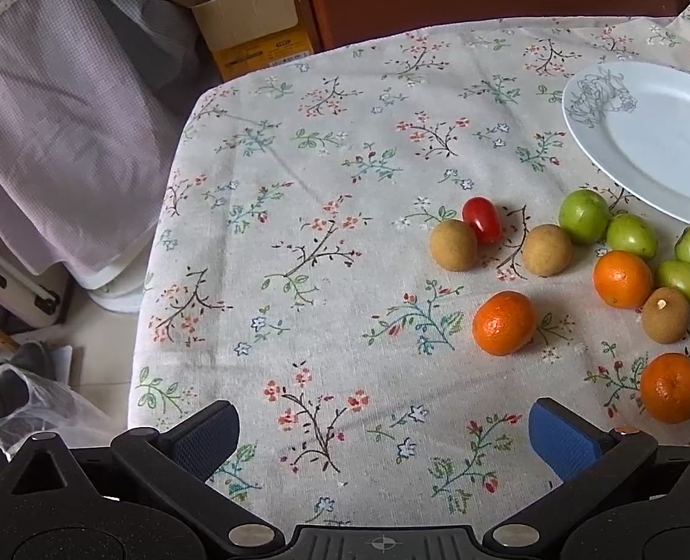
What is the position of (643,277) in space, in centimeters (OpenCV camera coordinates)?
(14.9, -0.2, 19.1)

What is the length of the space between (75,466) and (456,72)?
38.6 centimetres

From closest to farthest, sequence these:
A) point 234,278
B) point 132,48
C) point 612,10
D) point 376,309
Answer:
point 376,309
point 234,278
point 612,10
point 132,48

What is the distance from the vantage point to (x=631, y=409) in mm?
179

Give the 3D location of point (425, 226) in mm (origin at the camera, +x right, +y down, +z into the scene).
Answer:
(48, -32, 269)

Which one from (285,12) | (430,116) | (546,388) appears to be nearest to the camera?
(546,388)

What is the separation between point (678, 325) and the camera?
0.18m

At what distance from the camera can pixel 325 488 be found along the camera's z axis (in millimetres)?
193

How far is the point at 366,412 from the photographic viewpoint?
211 millimetres

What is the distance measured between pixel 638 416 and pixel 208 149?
35.6 cm

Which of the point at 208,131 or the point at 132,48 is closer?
the point at 208,131

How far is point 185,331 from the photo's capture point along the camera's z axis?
10.03 inches

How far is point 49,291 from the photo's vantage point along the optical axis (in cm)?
71.7

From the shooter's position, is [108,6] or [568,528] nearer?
[568,528]

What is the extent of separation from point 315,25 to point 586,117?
0.880ft

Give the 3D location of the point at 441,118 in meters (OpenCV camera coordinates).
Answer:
(0.071, -0.124, 0.323)

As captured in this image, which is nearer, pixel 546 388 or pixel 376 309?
pixel 546 388

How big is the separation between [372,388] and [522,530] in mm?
160

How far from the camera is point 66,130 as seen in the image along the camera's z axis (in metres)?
0.46

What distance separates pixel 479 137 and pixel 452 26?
16.9 centimetres

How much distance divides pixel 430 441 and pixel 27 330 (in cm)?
84.5

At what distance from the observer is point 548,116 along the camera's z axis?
0.31 metres

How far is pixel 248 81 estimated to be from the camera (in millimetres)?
399
